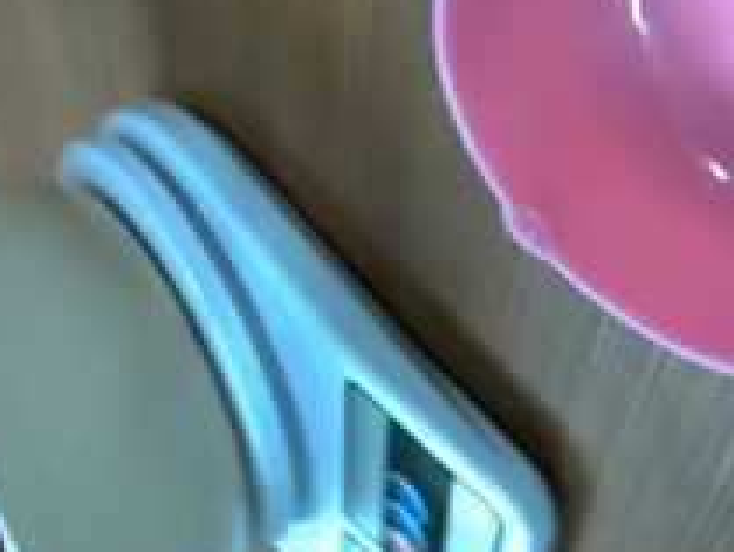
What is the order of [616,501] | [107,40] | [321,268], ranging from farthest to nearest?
[107,40] > [321,268] > [616,501]

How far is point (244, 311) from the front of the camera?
1.058ft

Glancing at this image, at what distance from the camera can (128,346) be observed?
309 millimetres

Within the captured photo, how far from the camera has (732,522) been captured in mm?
217

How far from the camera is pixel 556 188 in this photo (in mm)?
159

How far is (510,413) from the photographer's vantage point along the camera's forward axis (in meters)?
0.279

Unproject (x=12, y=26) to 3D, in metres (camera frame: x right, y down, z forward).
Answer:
(-0.157, -0.113, 0.535)

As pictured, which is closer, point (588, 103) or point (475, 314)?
point (588, 103)

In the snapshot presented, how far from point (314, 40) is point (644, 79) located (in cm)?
14.0

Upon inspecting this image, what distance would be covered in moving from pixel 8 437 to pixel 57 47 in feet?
0.786

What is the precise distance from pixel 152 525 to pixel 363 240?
0.291 ft

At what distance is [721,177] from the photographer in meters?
0.155

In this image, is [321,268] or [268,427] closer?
[321,268]

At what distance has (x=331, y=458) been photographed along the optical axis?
32.8 centimetres

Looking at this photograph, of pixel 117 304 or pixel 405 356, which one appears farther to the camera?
pixel 117 304

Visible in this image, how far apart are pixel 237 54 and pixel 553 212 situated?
0.614 ft

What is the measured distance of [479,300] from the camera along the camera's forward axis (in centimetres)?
26.8

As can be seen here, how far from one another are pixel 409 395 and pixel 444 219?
4.5cm

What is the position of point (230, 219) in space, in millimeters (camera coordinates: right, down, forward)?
(-36, -16, 321)

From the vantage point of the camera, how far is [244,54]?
32.3 centimetres

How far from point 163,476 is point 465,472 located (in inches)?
3.28

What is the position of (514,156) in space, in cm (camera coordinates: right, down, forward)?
(2.1, -1.7, 15.8)

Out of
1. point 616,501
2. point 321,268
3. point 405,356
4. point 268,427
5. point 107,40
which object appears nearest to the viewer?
point 616,501
